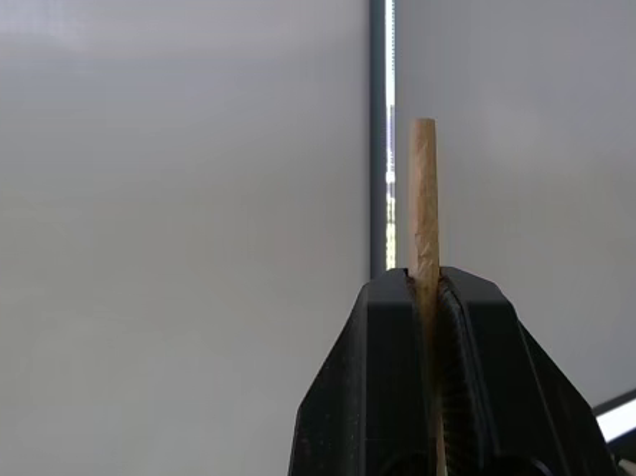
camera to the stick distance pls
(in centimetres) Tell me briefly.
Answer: The range from the camera to the stick is 9.4 centimetres.
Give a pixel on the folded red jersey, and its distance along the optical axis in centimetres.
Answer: I can't answer that: there isn't a folded red jersey in the photo.
